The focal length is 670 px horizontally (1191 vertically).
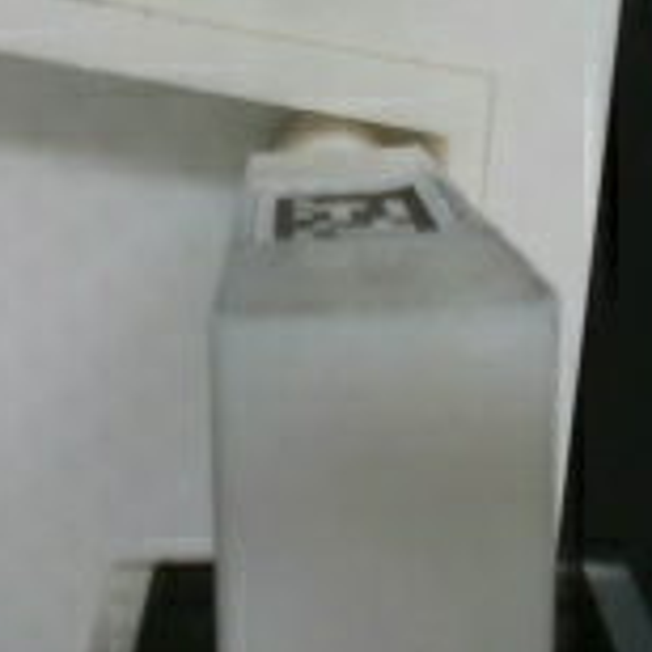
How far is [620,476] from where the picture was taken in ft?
0.530

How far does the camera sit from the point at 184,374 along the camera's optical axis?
0.155 meters

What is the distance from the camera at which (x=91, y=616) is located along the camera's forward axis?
16.5 centimetres

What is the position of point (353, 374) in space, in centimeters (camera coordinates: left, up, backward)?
(-0.3, -0.3, -6.4)

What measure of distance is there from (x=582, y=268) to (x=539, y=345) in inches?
2.57

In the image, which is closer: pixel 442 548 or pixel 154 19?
pixel 442 548

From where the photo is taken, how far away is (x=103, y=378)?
0.155 metres

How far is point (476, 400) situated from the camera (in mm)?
65

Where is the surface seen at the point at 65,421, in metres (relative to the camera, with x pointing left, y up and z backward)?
(0.061, -0.012, -0.156)

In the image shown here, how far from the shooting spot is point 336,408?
0.211ft

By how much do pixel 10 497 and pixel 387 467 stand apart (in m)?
0.125

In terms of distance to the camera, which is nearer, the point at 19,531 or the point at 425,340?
the point at 425,340

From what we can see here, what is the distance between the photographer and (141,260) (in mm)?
150

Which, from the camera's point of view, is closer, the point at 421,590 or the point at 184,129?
the point at 421,590

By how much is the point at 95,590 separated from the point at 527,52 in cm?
12.0

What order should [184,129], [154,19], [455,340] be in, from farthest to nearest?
1. [184,129]
2. [154,19]
3. [455,340]

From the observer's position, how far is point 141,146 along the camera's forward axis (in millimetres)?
145

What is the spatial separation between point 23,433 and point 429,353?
12.4 cm

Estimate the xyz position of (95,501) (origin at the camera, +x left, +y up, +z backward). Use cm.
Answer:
(5.5, -2.3, -16.0)

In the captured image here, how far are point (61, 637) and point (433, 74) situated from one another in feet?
0.389

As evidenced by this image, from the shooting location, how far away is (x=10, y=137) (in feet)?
0.475

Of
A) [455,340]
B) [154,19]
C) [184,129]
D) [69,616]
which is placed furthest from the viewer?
[69,616]

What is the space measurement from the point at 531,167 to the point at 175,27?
2.56 inches
